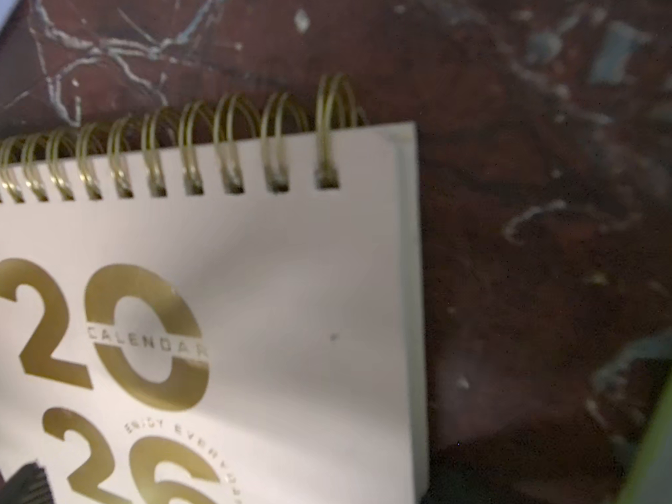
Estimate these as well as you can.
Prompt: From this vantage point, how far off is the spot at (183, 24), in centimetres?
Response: 8.1 centimetres.

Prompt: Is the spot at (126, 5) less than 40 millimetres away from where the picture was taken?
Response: No.

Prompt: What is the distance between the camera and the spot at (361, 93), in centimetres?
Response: 7.8 centimetres.

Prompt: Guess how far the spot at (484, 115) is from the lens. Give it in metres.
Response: 0.075 metres.

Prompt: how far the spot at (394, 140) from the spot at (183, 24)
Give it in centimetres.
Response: 4.6 centimetres.

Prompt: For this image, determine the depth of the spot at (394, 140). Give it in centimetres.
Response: 7.2 centimetres.

